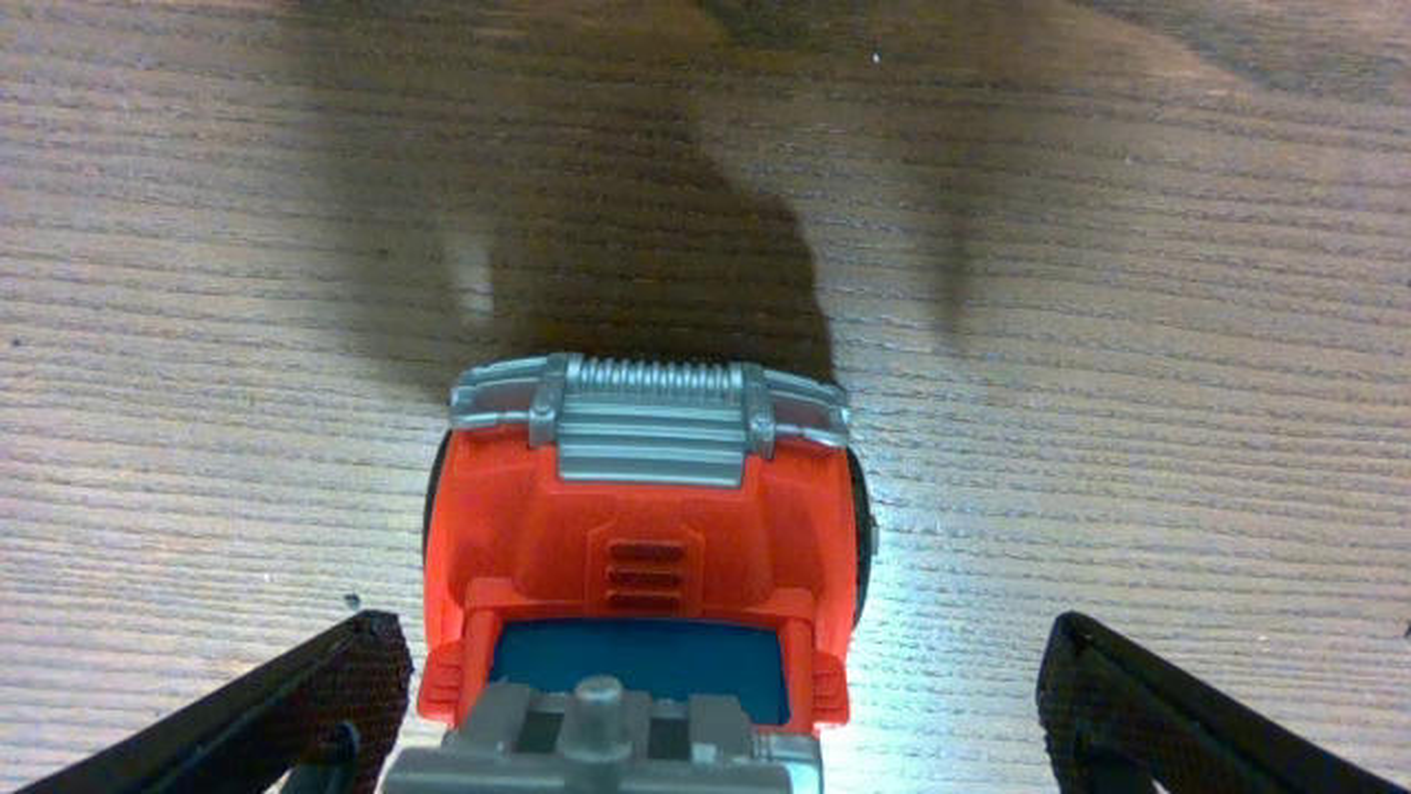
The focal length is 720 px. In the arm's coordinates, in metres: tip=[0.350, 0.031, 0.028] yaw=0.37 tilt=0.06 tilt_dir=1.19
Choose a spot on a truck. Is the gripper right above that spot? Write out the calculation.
Truck: at (640, 561)
Where the gripper would land: (703, 651)
Offset right in the image: about -0.008 m
Offset up in the image: about 0.015 m
Image right, in the arm's axes = (cos(yaw), sin(yaw)) = (cos(0.37), sin(0.37)) = (0.932, 0.362)
Image up, in the arm's axes = (-sin(yaw), cos(yaw)) = (-0.362, 0.932)
Move = offset right * image right + offset up * image up = -0.008 * (0.932, 0.362) + 0.015 * (-0.362, 0.932) = (-0.013, 0.011) m
Goal = tip + move = (0.350, 0.031) + (-0.013, 0.011) = (0.337, 0.042) m
Length of the move = sqrt((-0.013)^2 + 0.011^2) = 0.017 m
Lined up (within 0.02 m)? 0.017 < 0.02, so yes
